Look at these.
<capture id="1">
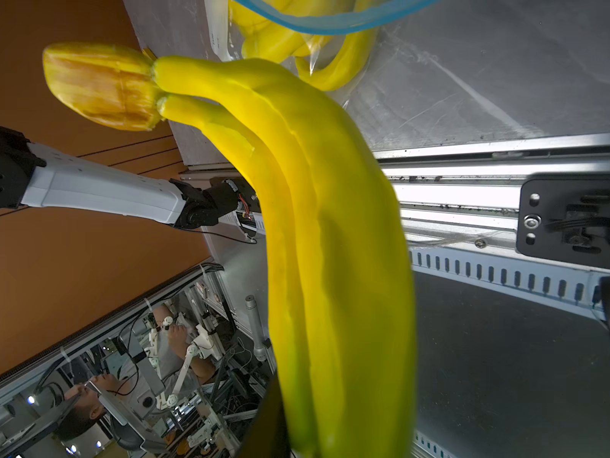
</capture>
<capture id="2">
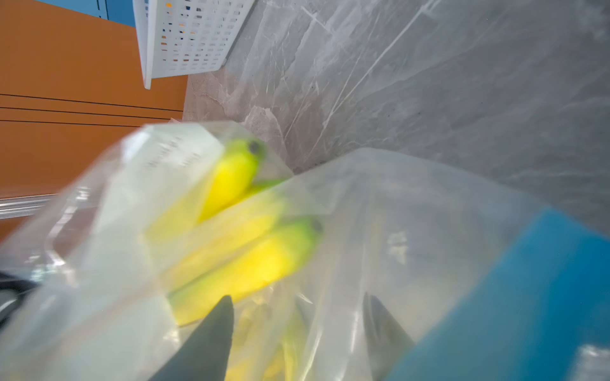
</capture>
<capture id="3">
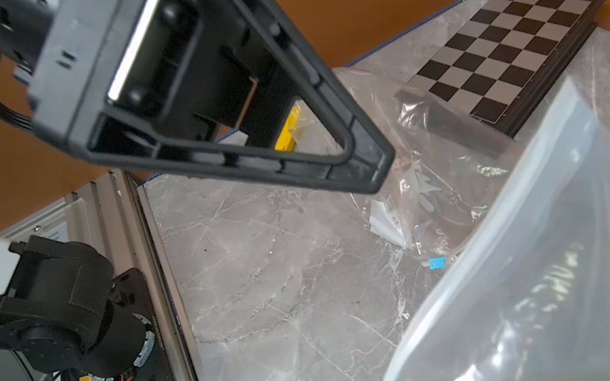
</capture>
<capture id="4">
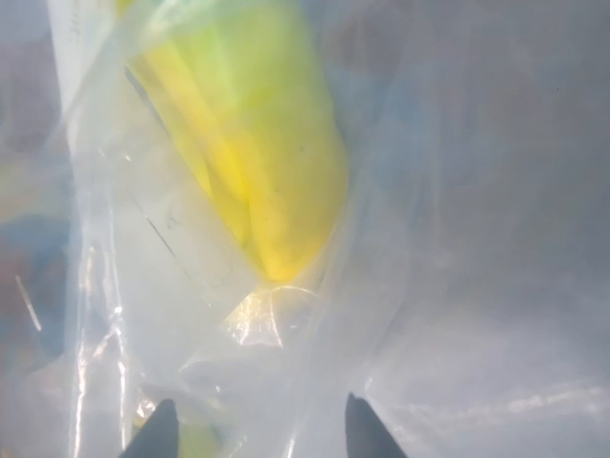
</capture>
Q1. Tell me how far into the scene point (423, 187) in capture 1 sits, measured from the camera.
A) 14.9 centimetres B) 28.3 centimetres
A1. B

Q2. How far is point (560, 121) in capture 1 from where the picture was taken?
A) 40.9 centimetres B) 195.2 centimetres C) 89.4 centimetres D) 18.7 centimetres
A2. D

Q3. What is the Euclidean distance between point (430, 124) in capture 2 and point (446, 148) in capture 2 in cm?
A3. 1.5 centimetres.

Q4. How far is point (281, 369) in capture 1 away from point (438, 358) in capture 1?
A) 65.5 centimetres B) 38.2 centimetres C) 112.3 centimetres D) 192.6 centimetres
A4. B

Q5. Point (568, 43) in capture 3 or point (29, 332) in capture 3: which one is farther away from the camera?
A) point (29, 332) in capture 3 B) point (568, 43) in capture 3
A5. B

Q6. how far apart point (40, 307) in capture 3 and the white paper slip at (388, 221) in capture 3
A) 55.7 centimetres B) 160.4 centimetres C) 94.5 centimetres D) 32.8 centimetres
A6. D

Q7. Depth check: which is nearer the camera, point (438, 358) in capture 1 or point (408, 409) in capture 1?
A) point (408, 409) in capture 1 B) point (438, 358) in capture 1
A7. A

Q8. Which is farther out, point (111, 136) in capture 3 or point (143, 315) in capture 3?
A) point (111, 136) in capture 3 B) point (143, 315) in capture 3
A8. B

